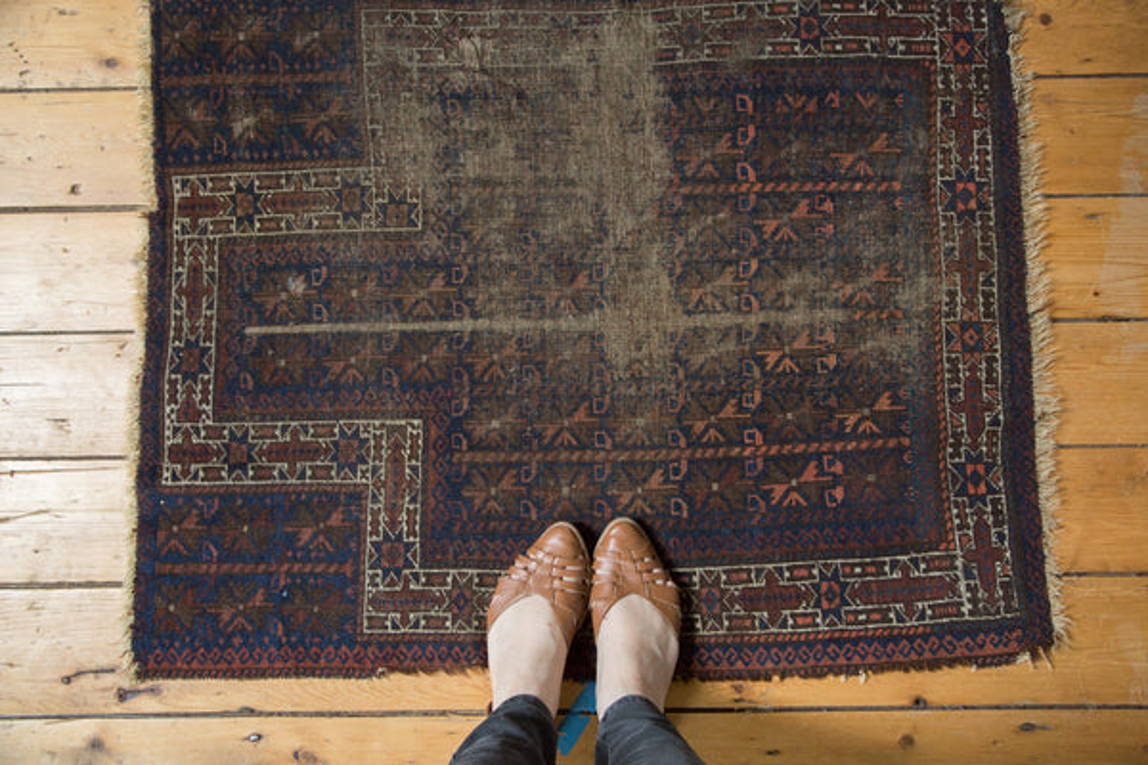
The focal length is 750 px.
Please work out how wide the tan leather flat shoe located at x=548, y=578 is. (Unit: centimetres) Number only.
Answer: 9
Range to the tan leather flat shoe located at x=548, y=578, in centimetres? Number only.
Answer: 75
